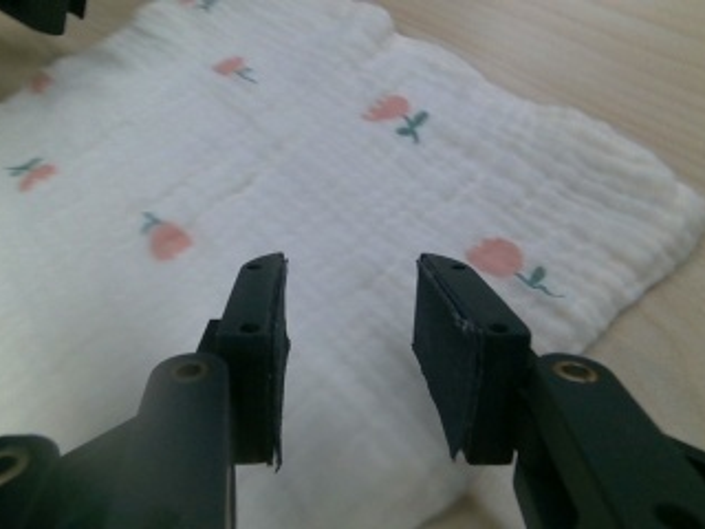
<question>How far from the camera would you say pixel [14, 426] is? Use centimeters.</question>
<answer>~13.7 centimeters.</answer>
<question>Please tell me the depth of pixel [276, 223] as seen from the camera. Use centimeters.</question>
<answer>~16.4 centimeters.</answer>
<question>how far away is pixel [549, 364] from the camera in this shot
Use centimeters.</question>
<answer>~7.1 centimeters.</answer>
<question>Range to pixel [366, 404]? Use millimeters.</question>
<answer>~128 millimeters.</answer>
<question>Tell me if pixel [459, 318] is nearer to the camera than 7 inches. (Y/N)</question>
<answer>Y.</answer>
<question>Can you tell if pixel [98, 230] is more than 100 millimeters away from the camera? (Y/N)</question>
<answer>Y.</answer>
